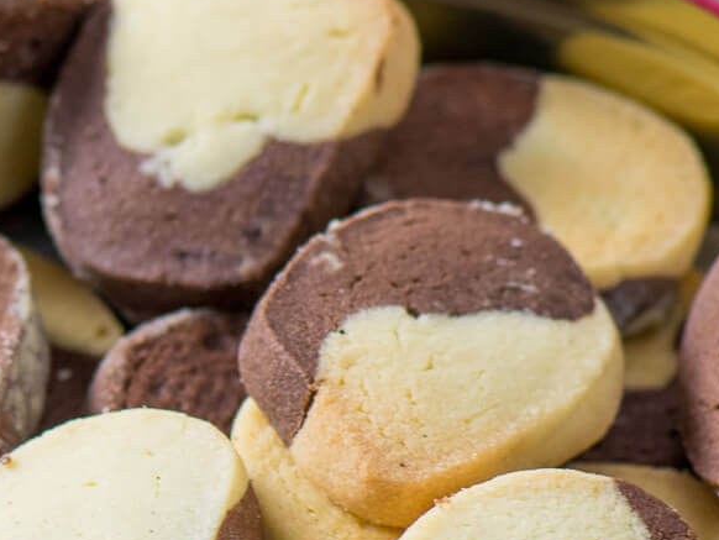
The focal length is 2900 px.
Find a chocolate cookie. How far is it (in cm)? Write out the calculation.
Pixel: (430, 354)
Endpoints: (245, 379), (617, 334)
Span in pixels = sqrt((617 - 245)^2 + (379 - 334)^2) = 375 px
Real span ≈ 5.0 cm
Distance = focal length * real span / span in pixels = 2900 * 5.0 / 375 = 38.7 cm
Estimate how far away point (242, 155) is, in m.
0.417
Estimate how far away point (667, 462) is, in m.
0.405
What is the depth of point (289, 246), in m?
0.412
